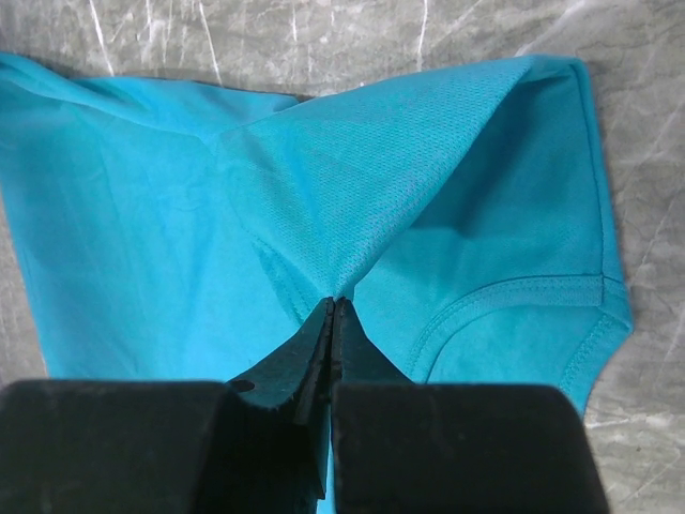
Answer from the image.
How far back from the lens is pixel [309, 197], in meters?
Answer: 0.174 m
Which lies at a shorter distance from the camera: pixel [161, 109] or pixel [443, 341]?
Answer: pixel [443, 341]
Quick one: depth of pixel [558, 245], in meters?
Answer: 0.190 m
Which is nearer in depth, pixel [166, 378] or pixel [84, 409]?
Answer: pixel [84, 409]
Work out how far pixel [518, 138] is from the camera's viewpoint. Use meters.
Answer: 0.186 m
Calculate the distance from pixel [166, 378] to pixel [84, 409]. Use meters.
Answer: 0.415 m
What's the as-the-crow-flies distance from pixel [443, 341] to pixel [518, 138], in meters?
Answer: 0.114 m
